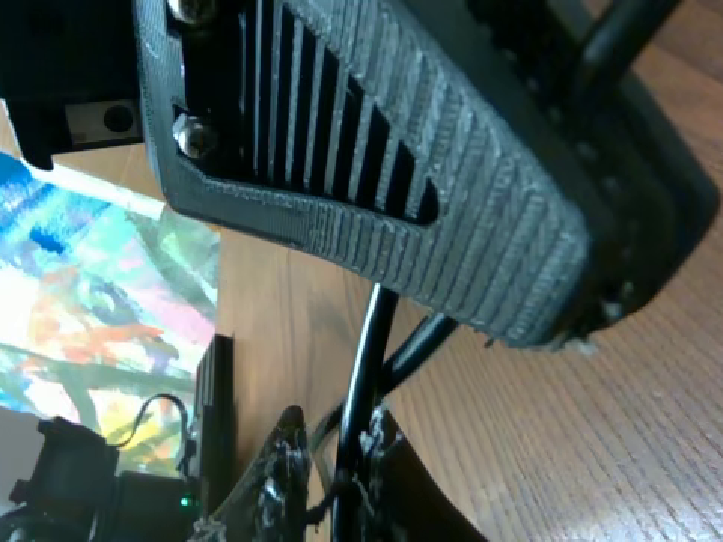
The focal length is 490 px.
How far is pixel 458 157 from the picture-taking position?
0.141ft

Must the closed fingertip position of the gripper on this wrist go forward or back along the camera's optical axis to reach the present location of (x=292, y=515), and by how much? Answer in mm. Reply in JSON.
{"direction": "back", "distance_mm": 37}

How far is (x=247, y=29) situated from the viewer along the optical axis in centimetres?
6.6

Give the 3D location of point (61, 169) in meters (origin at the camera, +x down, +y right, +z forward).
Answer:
(-0.171, -0.505, 0.777)

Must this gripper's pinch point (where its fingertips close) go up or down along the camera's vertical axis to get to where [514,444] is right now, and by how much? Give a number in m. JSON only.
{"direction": "down", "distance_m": 0.028}

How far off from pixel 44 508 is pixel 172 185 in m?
0.347

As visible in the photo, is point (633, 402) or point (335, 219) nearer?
point (335, 219)

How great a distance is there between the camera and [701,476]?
0.428 ft

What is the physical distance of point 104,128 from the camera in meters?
0.096

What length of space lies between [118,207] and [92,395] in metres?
0.542

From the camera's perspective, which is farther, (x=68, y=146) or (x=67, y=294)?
(x=67, y=294)

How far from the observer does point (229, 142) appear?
0.077 meters

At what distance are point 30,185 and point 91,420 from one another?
26.31 inches

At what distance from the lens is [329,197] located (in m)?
0.062

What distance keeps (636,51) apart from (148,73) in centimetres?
6.8

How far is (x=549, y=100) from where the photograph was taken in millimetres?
46

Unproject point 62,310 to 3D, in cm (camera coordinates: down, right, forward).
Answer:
(8.2, -61.5, 95.2)

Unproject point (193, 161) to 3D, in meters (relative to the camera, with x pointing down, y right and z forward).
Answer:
(-0.018, -0.028, 0.078)

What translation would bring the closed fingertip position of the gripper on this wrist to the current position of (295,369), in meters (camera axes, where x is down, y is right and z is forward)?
(0.042, -0.043, 0.280)

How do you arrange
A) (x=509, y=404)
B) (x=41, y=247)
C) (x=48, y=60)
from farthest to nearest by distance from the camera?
(x=41, y=247), (x=509, y=404), (x=48, y=60)

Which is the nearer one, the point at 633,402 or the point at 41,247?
the point at 633,402

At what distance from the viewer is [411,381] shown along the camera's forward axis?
9.67 inches

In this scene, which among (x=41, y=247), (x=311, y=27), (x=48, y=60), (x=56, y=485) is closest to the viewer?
(x=311, y=27)

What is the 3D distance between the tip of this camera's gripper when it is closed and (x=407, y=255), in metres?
0.057

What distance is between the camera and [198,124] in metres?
0.074

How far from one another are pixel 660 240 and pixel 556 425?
14.2cm

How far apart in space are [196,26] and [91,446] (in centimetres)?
38.5
